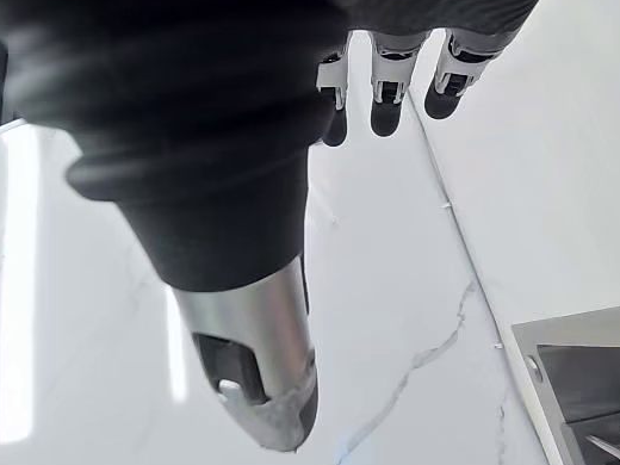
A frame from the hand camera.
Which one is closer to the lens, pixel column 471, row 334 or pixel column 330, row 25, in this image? Pixel column 330, row 25.
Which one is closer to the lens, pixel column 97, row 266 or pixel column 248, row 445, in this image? Pixel column 248, row 445.
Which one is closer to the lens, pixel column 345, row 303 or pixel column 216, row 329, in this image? Pixel column 216, row 329.
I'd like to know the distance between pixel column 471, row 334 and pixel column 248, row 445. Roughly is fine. 35 cm.
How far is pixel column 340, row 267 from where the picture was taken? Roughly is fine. 60 cm.
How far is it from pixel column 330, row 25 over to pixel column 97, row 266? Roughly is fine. 68 cm.
